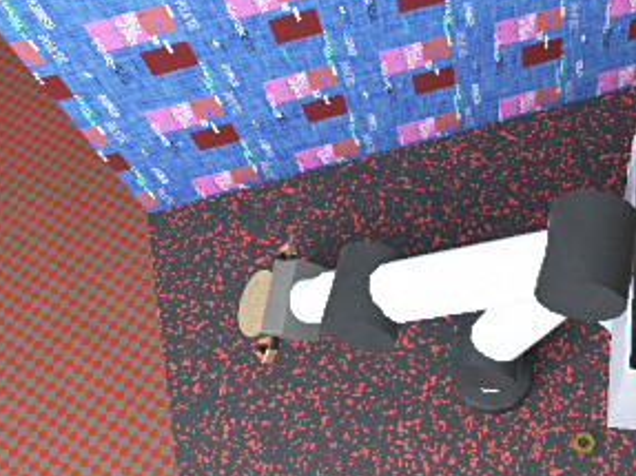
<question>How far does pixel (612, 171) sit from pixel (320, 311) (inches)?</question>
<answer>22.5 inches</answer>
<question>How long would a straight line from pixel (442, 377) to pixel (311, 373) be (inches)?</question>
<answer>7.5 inches</answer>
<question>Can you tell how far pixel (484, 395) is from the camera (inches)?</question>
<answer>42.0 inches</answer>
<question>Distance between pixel (484, 395) and pixel (497, 466) please
I need it in inches.</question>
<answer>3.8 inches</answer>
<question>Please tell me the depth of pixel (612, 171) as seen from the camera. I need it in inches.</question>
<answer>48.3 inches</answer>
<question>Quick one: pixel (320, 311) nearer the lens than pixel (311, 373)? Write 1 for yes and 0 for no.</question>
<answer>1</answer>
